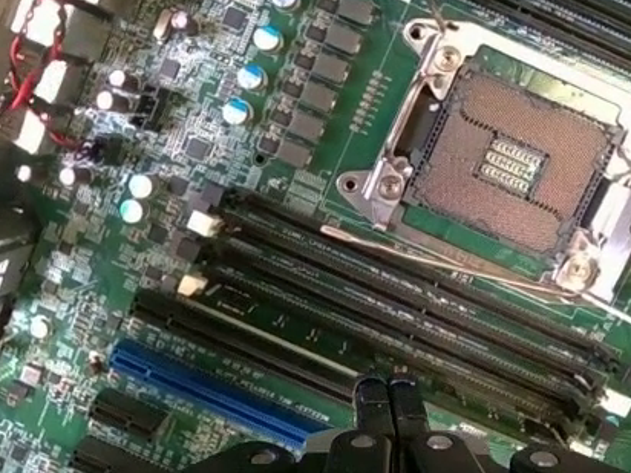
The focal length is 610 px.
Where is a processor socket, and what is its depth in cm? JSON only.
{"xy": [512, 164], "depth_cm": 20.5}
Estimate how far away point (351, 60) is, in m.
0.204
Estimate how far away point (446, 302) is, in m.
0.211
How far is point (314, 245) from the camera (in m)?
0.211
